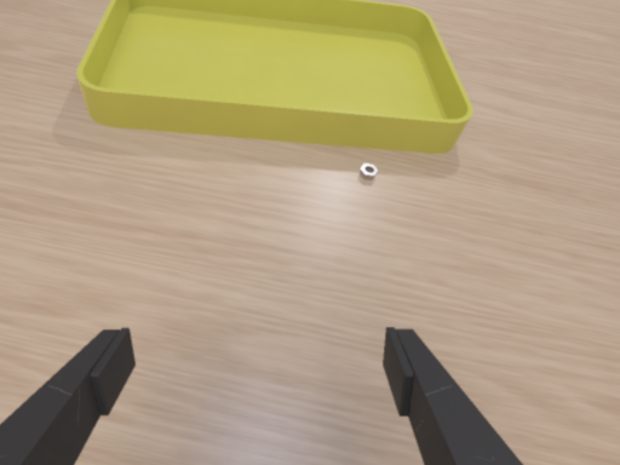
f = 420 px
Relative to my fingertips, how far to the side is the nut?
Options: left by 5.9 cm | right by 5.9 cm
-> right by 5.9 cm
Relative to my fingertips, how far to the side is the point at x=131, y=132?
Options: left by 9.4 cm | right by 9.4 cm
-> left by 9.4 cm
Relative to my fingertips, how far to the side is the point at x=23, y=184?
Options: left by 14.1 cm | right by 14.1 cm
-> left by 14.1 cm
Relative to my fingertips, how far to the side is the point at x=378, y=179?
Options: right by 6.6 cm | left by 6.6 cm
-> right by 6.6 cm
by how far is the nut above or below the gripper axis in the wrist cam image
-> Up by 1.2 cm
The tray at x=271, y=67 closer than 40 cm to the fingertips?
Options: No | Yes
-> Yes
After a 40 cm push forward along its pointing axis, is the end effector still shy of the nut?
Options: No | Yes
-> No
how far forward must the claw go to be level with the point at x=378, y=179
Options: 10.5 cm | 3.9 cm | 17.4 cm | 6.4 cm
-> 17.4 cm
